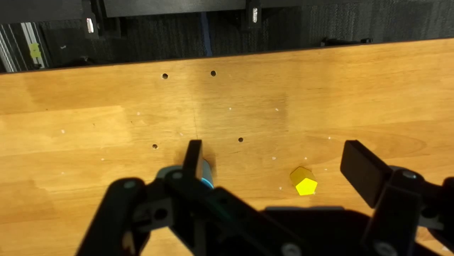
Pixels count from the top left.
Say the depth of the yellow block. [centimeters] Roughly is fine.
50 centimetres
How wide is the yellow block from the gripper's point of view, in centimeters? Roughly is fine.
4 centimetres
distance the tabletop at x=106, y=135 and the yellow block at x=304, y=182
[centimeters] Roughly is fine.
38 centimetres
